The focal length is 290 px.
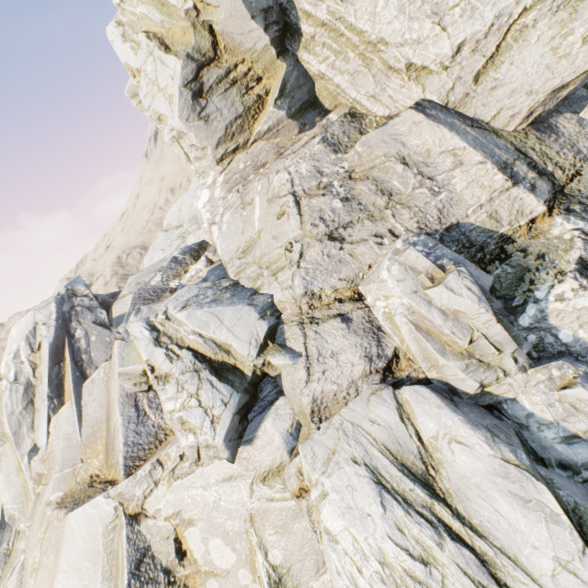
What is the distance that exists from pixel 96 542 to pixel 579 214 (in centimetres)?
1637

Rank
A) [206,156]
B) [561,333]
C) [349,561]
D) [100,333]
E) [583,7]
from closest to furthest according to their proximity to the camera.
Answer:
[349,561]
[561,333]
[583,7]
[100,333]
[206,156]

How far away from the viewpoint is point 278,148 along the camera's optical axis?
12625 millimetres

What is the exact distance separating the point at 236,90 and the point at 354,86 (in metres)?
5.01

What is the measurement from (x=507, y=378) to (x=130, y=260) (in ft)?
106

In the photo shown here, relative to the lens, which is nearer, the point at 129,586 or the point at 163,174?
the point at 129,586

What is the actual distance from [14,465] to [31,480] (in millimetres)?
1908

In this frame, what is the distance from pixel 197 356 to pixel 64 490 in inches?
272

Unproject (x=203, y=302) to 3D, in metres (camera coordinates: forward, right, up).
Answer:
(9.77, -3.01, -0.29)

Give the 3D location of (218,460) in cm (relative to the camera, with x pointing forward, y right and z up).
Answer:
(844, -218, -479)

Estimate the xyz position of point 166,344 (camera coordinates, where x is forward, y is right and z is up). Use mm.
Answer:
(9328, -4037, -1589)

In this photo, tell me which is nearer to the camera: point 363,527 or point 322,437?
point 363,527

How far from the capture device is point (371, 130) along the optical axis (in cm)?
1088

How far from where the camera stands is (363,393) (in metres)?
7.69

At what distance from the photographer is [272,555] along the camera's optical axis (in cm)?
723

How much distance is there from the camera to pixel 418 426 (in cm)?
674

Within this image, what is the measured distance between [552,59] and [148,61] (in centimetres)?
1501

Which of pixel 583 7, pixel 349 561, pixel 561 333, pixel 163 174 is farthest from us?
pixel 163 174

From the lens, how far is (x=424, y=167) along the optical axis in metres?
9.29

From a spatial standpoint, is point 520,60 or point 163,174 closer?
point 520,60

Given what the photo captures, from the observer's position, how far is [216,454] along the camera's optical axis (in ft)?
27.3

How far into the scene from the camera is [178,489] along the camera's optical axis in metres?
8.48

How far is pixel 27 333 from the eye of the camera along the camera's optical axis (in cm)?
1367
